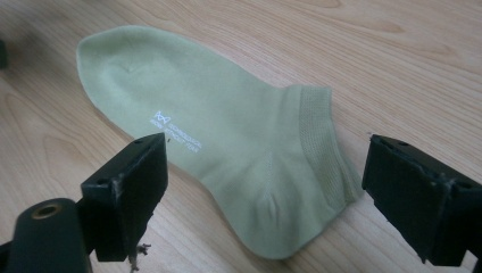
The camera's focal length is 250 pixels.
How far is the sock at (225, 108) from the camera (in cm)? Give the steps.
Real span ~ 17.5 cm
Edges: (136, 26), (338, 214)
Apparent span = sqrt((338 - 136)**2 + (214 - 26)**2) = 276 px
Distance from the camera = focal length * real span / apparent span = 250 * 17.5 / 276 = 15.9 cm
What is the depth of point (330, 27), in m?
0.190
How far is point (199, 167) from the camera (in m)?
0.145
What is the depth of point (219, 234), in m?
0.136
